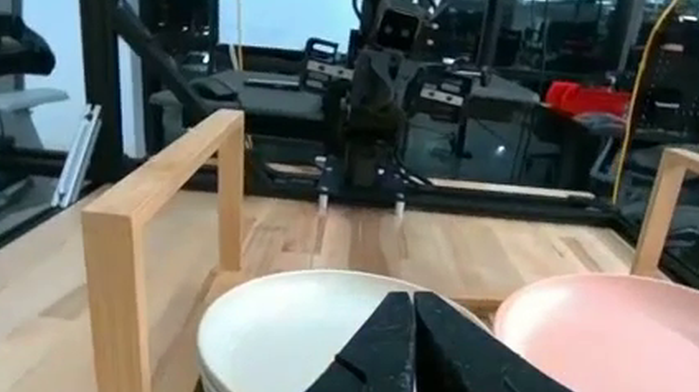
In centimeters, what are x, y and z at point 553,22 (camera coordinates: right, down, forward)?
(129.3, -110.1, 339.9)

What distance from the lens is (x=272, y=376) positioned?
33.7 cm

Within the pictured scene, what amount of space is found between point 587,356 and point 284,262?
12.08 inches

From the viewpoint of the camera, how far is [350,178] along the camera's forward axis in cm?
76.6

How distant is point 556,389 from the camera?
0.06 metres

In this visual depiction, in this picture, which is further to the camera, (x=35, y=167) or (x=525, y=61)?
(x=525, y=61)

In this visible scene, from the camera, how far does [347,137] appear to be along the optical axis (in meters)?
0.74

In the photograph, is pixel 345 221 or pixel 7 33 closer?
pixel 345 221

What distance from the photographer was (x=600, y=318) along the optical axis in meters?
0.41

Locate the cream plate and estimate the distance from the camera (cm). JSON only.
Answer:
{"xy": [307, 328], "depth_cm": 38.7}

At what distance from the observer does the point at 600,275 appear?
429mm

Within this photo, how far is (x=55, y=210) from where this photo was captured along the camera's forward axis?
642mm

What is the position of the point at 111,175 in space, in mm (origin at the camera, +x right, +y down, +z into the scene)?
(-331, -28, 753)

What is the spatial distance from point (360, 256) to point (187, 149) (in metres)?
0.33

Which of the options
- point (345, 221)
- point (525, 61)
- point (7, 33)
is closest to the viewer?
point (345, 221)

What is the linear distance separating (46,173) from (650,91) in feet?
7.91

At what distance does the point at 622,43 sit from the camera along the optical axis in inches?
131.57

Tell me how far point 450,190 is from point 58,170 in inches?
22.26
